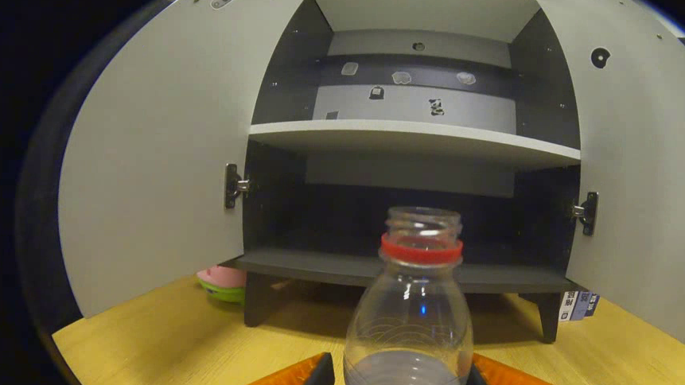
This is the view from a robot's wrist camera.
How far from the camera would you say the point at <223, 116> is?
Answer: Its depth is about 0.268 m.
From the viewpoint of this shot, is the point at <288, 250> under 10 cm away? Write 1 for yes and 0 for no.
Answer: 0
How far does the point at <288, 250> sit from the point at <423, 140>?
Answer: About 0.254 m.
